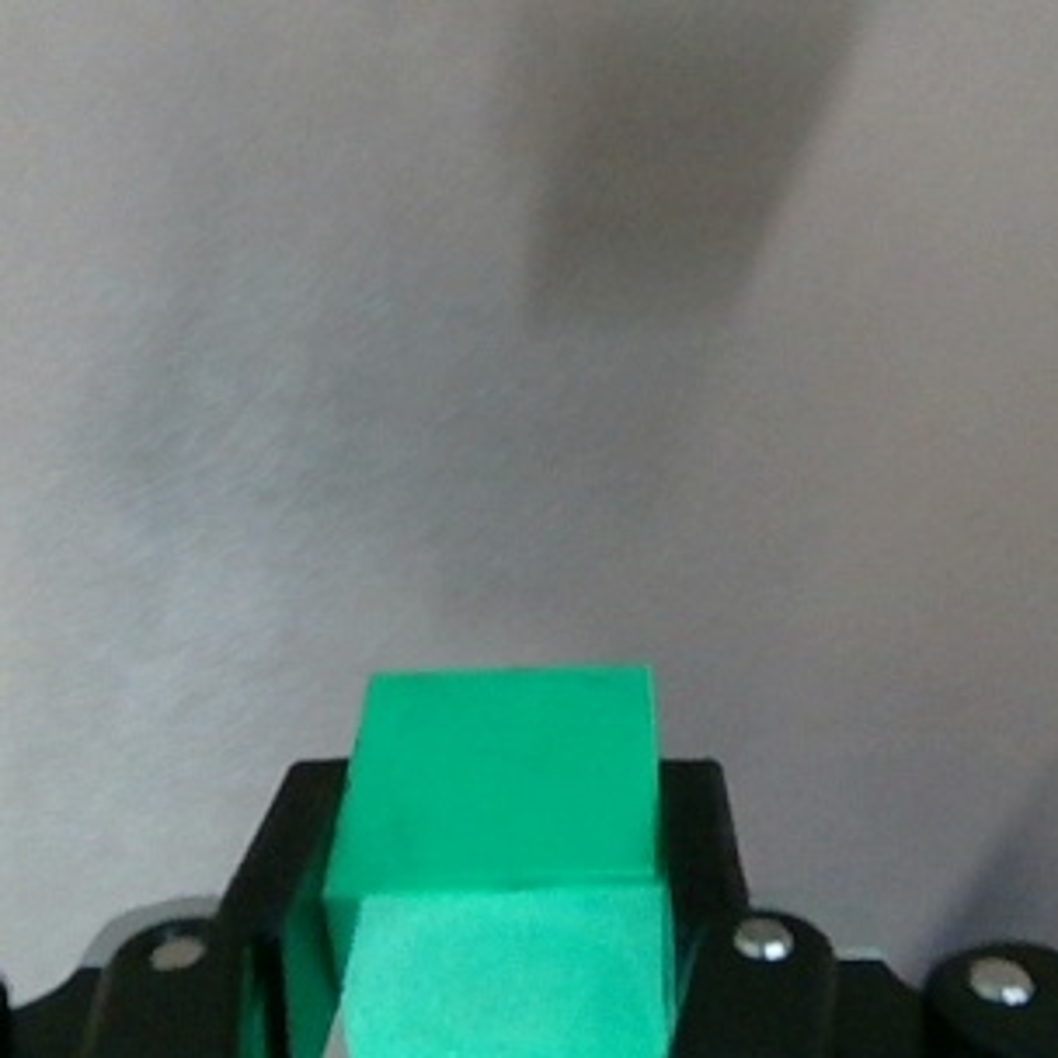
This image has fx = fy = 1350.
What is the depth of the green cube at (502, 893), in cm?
13.2
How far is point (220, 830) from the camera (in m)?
0.275
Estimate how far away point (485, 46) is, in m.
0.209
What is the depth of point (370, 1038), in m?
0.140
